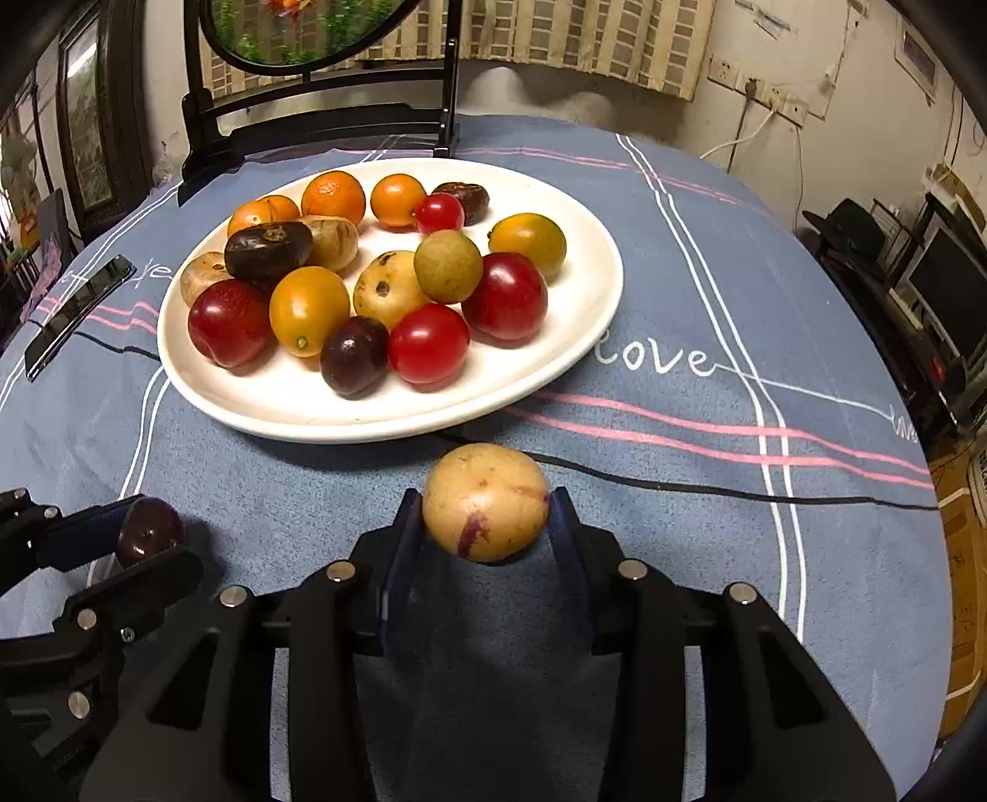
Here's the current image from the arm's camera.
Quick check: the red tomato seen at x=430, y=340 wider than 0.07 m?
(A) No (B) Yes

A

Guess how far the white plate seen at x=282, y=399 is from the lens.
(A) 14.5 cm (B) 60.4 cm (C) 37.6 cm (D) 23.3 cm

A

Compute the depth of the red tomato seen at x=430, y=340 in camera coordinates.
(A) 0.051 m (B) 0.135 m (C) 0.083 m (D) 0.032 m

B

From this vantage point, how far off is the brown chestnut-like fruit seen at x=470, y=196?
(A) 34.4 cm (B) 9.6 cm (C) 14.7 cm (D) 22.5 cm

D

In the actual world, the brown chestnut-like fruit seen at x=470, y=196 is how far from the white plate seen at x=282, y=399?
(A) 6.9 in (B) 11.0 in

A

